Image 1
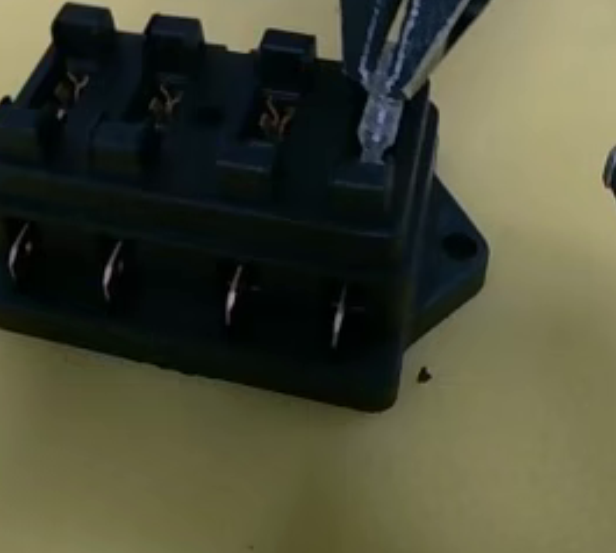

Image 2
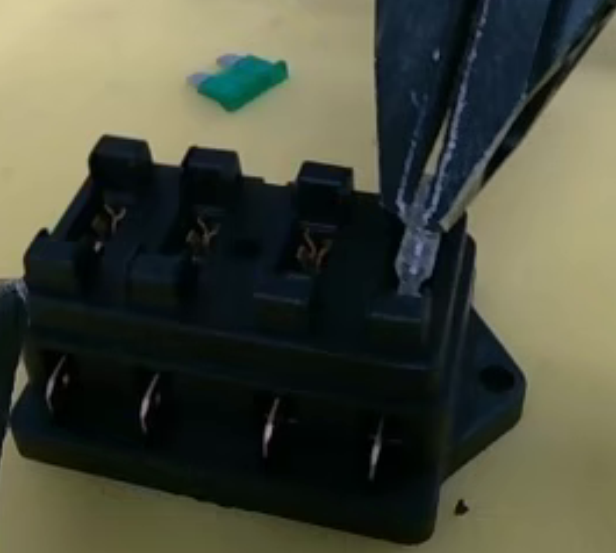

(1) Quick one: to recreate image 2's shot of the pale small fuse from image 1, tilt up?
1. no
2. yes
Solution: 2
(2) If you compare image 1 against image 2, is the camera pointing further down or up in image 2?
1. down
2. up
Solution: 2
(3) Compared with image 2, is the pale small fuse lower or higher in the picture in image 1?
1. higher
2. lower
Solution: 1
